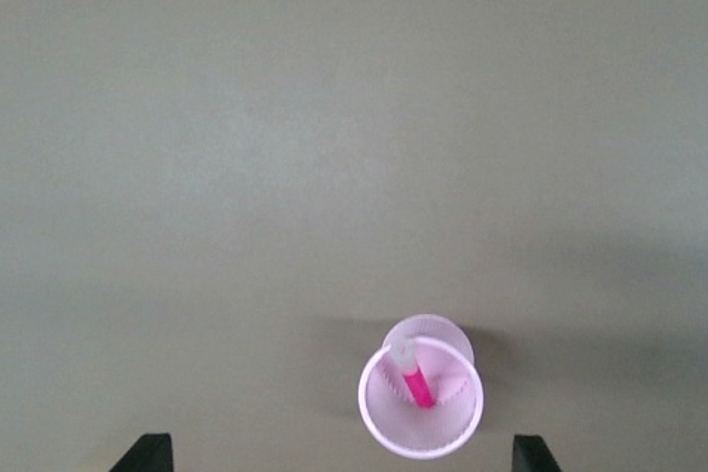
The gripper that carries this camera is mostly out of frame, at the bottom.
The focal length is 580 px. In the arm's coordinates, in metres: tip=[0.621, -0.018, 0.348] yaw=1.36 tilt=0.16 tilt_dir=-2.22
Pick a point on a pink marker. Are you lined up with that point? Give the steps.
Pink marker: at (402, 350)
Where the gripper would land: (426, 316)
Offset right in the image ≈ -0.010 m
Offset up in the image ≈ -0.010 m
Image right, in the arm's axes = (cos(yaw), sin(yaw)) = (cos(1.36), sin(1.36)) = (0.209, 0.978)
Image up, in the arm's axes = (-sin(yaw), cos(yaw)) = (-0.978, 0.209)
Move = offset right · image right + offset up · image up = -0.010 · (0.209, 0.978) + (-0.010) · (-0.978, 0.209) = (0.008, -0.012) m
Target = tip + move = (0.621, -0.018) + (0.008, -0.012) = (0.629, -0.030) m
Distance to move = √(0.008² + (-0.012)²) = 0.014 m
Lined up (within 0.02 m)? 0.014 < 0.02, so yes
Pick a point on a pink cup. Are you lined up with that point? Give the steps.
Pink cup: at (415, 432)
Where the gripper would land: (426, 316)
Offset right in the image ≈ -0.007 m
Offset up in the image ≈ -0.084 m
Image right, in the arm's axes = (cos(yaw), sin(yaw)) = (cos(1.36), sin(1.36)) = (0.209, 0.978)
Image up, in the arm's axes = (-sin(yaw), cos(yaw)) = (-0.978, 0.209)
Move = offset right · image right + offset up · image up = -0.007 · (0.209, 0.978) + (-0.084) · (-0.978, 0.209) = (0.081, -0.024) m
Target = tip + move = (0.621, -0.018) + (0.081, -0.024) = (0.702, -0.042) m
Distance to move = √(0.081² + (-0.024)²) = 0.084 m
Lined up (within 0.02 m)? 0.084 ≥ 0.02, so no
